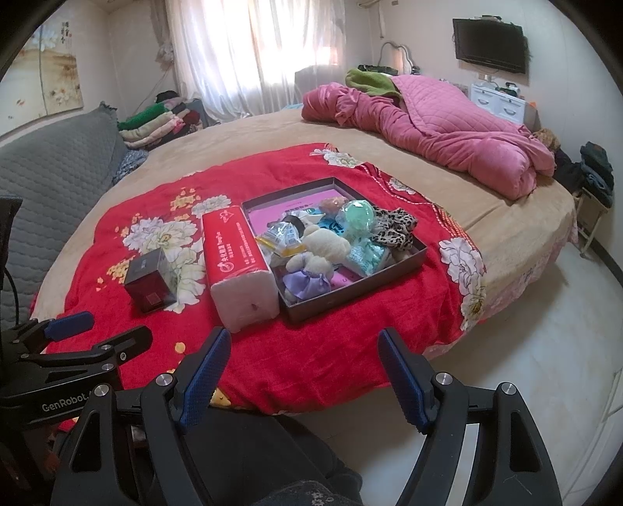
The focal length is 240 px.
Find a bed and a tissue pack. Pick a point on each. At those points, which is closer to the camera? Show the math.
Bed: at (253, 144), depth ≈ 94.6 cm
Tissue pack: at (238, 265), depth ≈ 26.5 cm
Depths: 26.5 < 94.6
Closer: tissue pack
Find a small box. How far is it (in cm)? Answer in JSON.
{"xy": [150, 282], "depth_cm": 32.3}
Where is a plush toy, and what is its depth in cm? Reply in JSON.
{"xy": [321, 253], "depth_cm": 29.1}
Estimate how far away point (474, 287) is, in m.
0.333
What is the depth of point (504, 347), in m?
0.649
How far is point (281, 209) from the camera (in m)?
0.496
